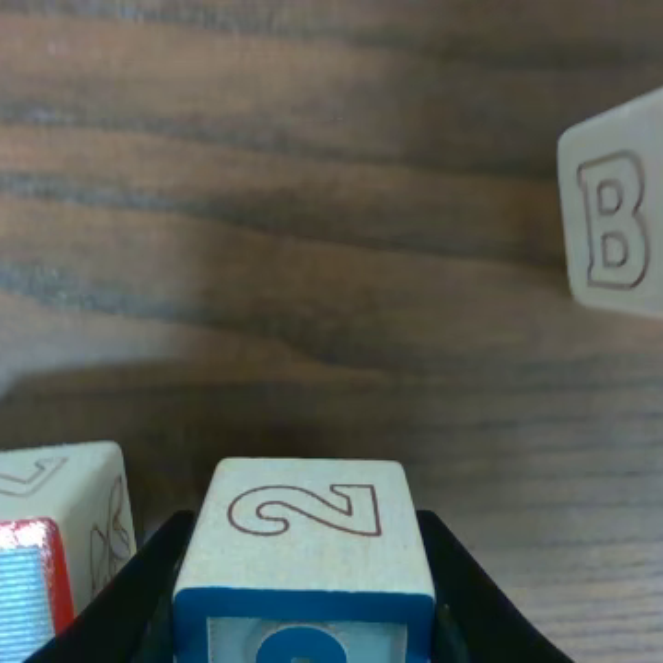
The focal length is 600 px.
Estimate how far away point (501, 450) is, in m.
0.106
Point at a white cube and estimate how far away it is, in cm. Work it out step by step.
Pixel: (304, 586)
Endpoints: (185, 560), (426, 560)
Size in pixels = 426 − 185 = 241 px
Actual size ≈ 2.8 cm
Depth = focal length × actual size ÷ size in pixels = 600 × 2.8 ÷ 241 = 7.0 cm
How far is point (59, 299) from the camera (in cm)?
9.9
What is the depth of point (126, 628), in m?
0.060
